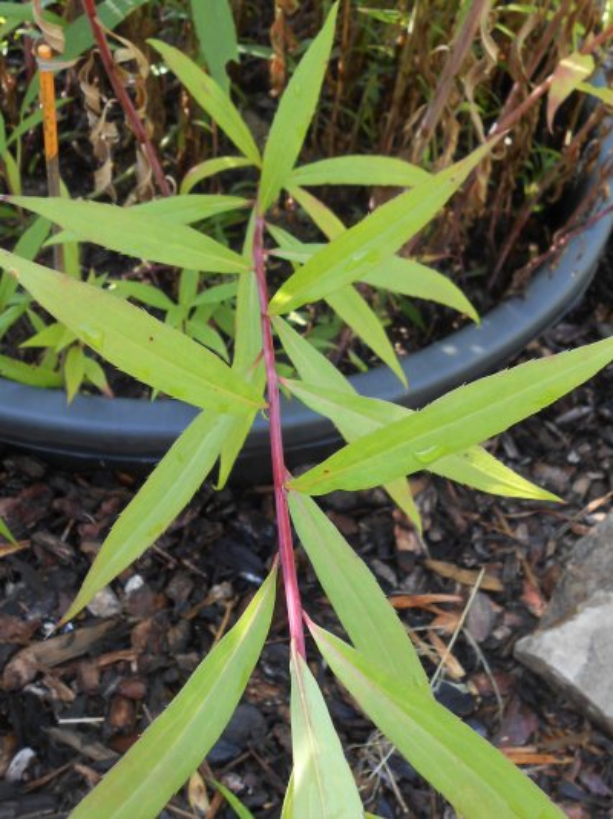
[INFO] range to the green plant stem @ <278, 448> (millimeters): 520
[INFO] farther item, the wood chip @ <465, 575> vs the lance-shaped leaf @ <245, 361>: wood chip
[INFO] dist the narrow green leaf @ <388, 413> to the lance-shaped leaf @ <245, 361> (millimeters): 79
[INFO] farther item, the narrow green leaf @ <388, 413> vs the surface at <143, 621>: surface at <143, 621>
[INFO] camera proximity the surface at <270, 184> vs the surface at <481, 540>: surface at <270, 184>
